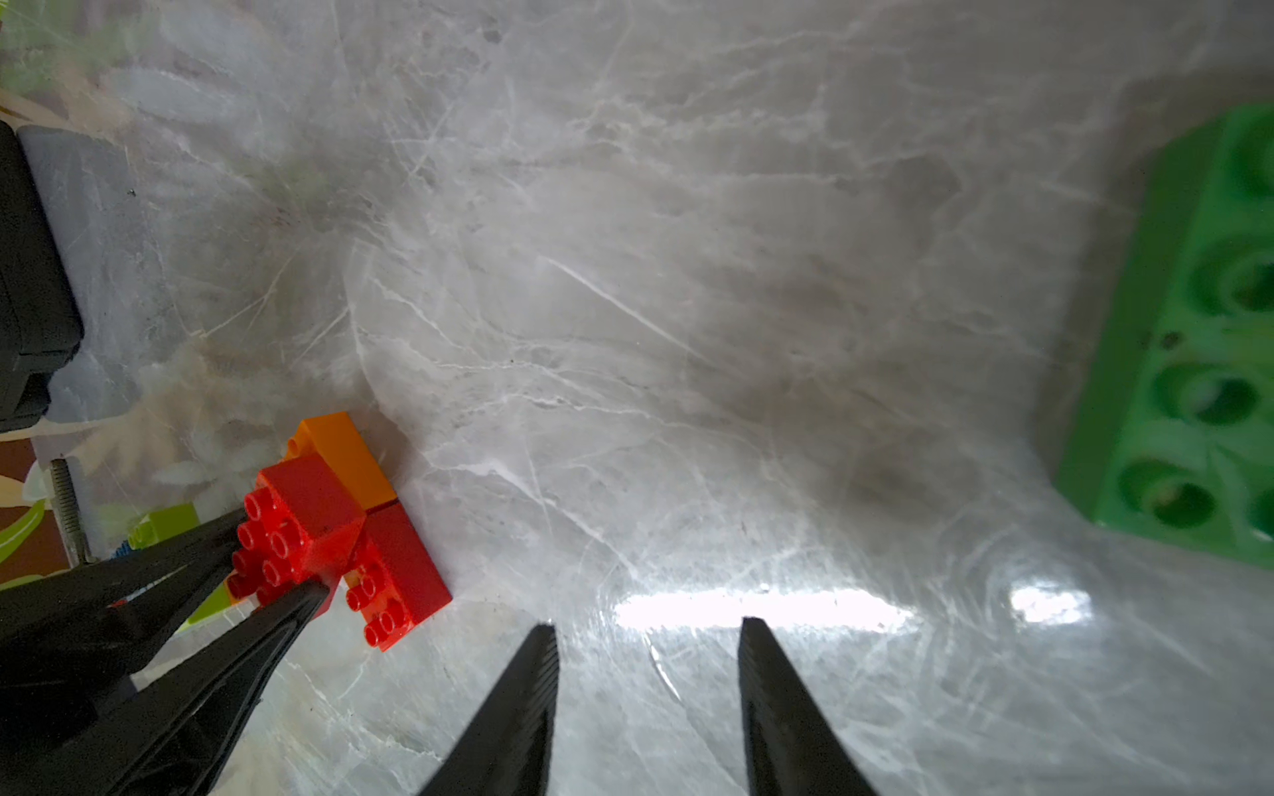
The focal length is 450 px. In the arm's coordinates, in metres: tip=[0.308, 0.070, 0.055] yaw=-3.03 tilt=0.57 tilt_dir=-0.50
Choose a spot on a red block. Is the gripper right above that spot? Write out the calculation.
Red block: at (400, 592)
Spot straight below the gripper: (710, 552)
Error right in the picture ≈ -0.125 m
Error up in the picture ≈ -0.038 m
Picture right, in the arm's axes = (cos(yaw), sin(yaw)) = (cos(-3.03), sin(-3.03)) = (-0.994, -0.111)
Picture up, in the arm's axes = (-sin(yaw), cos(yaw)) = (0.111, -0.994)
Move = error right × picture right + error up × picture up = -0.125 × (-0.994, -0.111) + (-0.038) × (0.111, -0.994) = (0.120, 0.052) m
New position = tip + move = (0.308, 0.070) + (0.120, 0.052) = (0.428, 0.122) m
Length of the move = √(0.120² + 0.052²) = 0.131 m
Lined up (within 0.02 m)? 0.131 ≥ 0.02, so no
